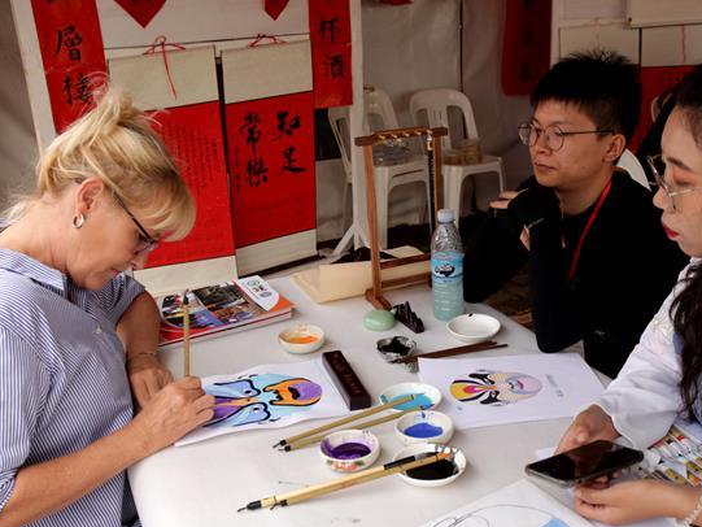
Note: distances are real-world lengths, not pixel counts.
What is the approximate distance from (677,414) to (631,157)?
5.22 feet

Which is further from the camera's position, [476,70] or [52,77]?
[476,70]

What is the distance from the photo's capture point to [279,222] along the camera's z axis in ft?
13.4

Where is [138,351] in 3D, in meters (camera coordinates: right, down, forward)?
(-0.45, 0.19, 1.68)

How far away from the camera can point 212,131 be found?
12.0ft

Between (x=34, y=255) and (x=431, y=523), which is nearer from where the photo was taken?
(x=431, y=523)

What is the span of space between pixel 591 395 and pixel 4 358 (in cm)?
104

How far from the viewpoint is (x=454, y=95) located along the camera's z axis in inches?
198

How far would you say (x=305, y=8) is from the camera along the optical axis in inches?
146

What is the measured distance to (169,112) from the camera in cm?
351

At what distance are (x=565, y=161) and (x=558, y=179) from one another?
0.05 metres

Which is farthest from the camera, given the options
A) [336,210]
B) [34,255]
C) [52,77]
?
[336,210]

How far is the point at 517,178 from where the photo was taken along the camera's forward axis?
18.4ft

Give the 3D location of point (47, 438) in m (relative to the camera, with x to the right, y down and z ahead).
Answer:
(-0.50, 0.29, 1.32)

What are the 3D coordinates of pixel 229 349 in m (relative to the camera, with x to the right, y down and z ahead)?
(-0.28, 0.20, 1.78)

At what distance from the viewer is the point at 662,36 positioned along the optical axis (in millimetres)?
4617

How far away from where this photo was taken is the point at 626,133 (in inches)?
78.4

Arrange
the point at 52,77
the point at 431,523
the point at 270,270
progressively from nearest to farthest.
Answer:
the point at 431,523 < the point at 52,77 < the point at 270,270

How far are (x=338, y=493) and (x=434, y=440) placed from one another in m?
0.21

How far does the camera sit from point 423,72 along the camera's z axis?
506 cm

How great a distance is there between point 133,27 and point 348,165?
1618mm

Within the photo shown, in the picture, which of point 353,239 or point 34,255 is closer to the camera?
point 34,255

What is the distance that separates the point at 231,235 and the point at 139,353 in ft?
7.26
